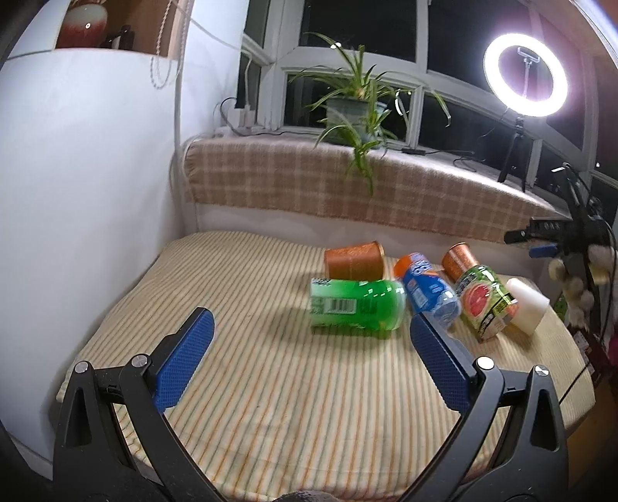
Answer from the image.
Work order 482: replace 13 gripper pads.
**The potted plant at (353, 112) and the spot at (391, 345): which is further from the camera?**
the potted plant at (353, 112)

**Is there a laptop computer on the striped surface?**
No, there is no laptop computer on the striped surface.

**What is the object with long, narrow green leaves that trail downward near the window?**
It is a potted plant.

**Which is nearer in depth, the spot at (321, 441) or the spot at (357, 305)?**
the spot at (321, 441)

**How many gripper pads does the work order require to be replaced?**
The work order requires 13 gripper pads to be replaced.

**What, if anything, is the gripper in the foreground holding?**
Nothing; its jaws are open.

